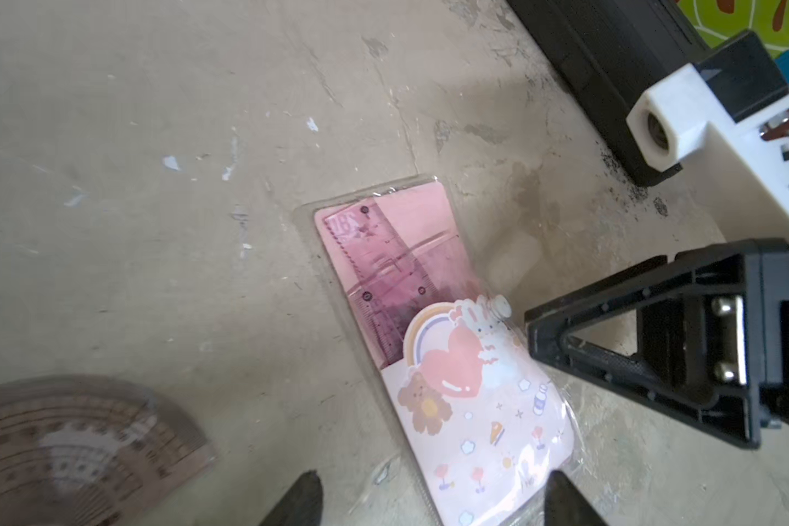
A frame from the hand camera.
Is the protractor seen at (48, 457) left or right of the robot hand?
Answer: left
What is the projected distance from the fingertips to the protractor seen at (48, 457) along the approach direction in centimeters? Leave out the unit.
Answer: 1.9
